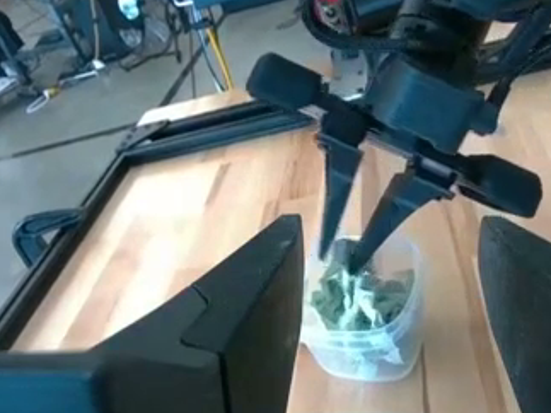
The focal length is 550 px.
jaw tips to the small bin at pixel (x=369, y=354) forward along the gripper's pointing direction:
16.6 centimetres
